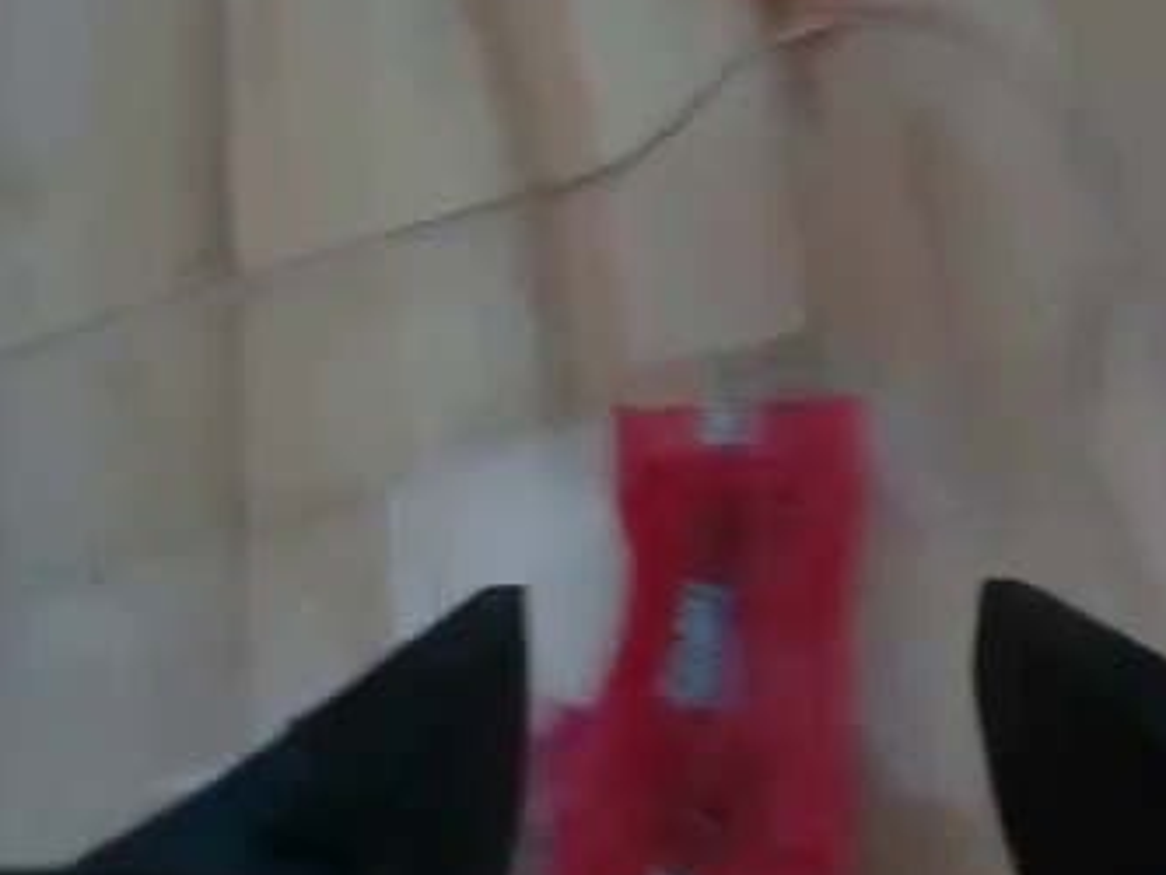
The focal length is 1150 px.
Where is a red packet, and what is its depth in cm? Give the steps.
Location: (705, 820)
Endpoints: (612, 674), (849, 699)
Span in the image = √((849 − 612)² + (699 − 674)²) = 238 px
Physical span ≈ 4.6 cm
Distance = focal length × physical span ÷ span in the image = 1150 × 4.6 ÷ 238 = 22.2 cm
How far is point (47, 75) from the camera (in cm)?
31.4
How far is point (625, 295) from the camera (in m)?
0.267
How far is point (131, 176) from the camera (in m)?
0.299
